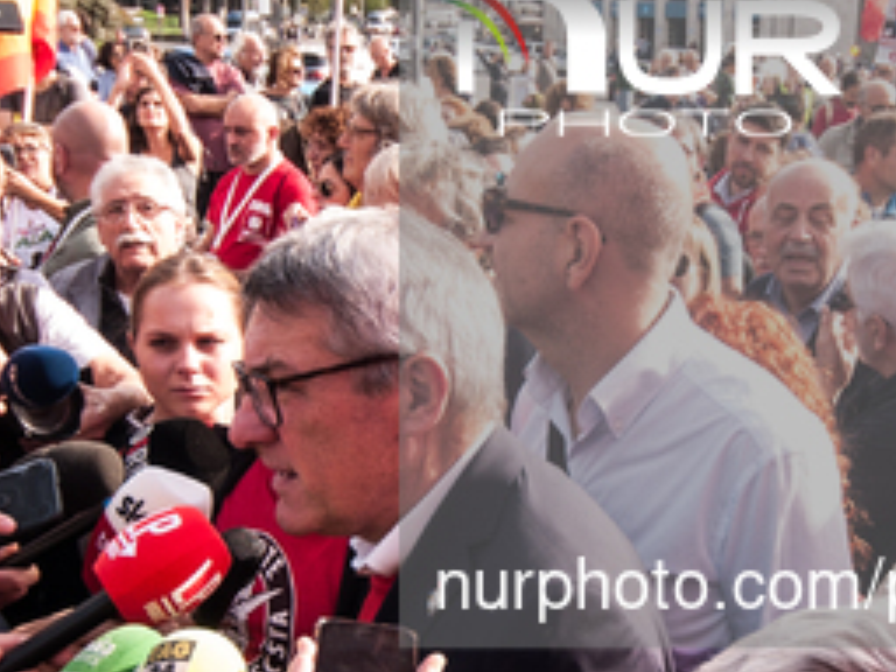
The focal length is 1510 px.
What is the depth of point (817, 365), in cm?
87.6
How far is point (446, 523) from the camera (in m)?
0.941
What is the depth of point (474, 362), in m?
0.977
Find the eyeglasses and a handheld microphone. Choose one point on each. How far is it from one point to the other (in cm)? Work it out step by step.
Eyeglasses: pixel (274, 386), depth ≈ 104.9 cm
Handheld microphone: pixel (127, 593), depth ≈ 95.5 cm
Offset in the image plane ≈ 15.1 cm
Depth offset = 104.9 − 95.5 = 9.4 cm
Distance = √(offset in the image plane² + depth offset²) = √(15.1² + 9.4²) = 17.8 cm
